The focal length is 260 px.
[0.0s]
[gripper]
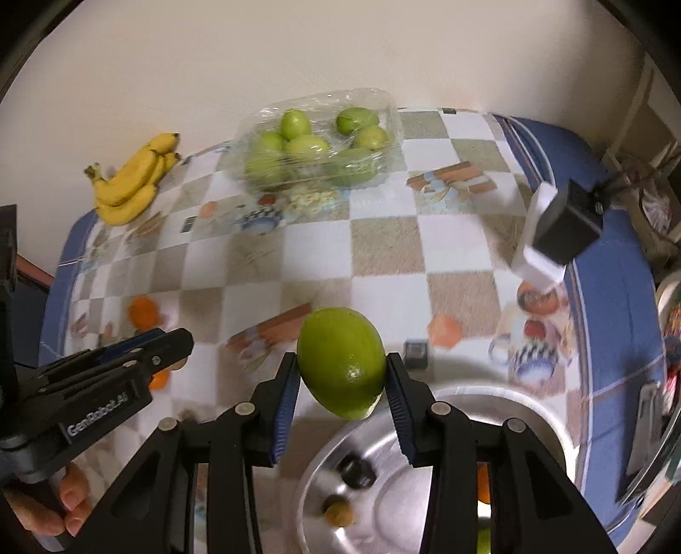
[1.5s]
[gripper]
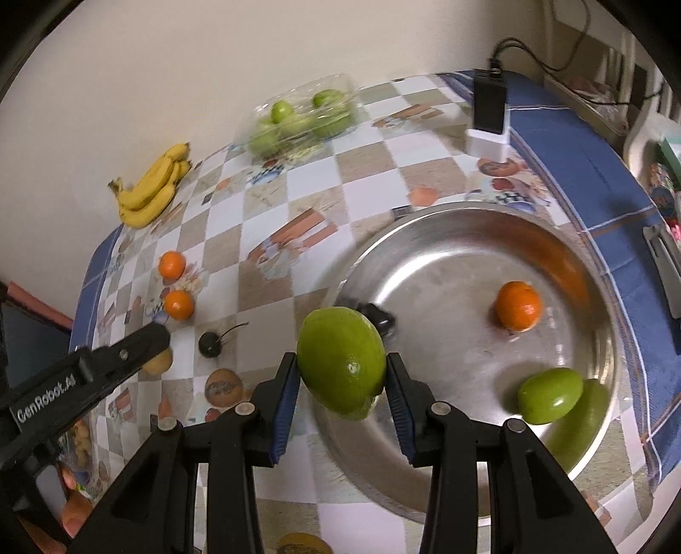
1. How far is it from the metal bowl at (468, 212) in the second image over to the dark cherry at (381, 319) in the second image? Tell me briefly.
About 0.110 metres, straight-line.
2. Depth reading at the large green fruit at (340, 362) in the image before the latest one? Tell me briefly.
Roughly 0.101 metres.
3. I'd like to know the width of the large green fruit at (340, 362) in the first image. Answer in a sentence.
It measures about 0.037 metres.
